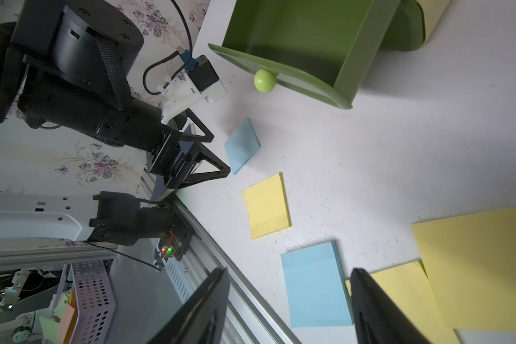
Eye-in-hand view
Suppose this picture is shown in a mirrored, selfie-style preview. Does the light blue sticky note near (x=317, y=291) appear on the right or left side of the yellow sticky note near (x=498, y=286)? right
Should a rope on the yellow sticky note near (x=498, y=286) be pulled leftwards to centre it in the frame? yes
